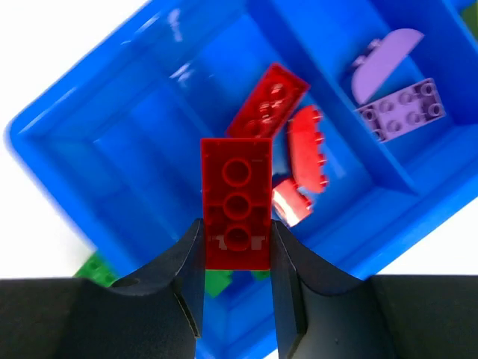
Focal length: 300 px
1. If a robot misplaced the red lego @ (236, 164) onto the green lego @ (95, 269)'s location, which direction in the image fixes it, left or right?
right
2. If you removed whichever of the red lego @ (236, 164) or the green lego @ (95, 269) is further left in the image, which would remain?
the red lego
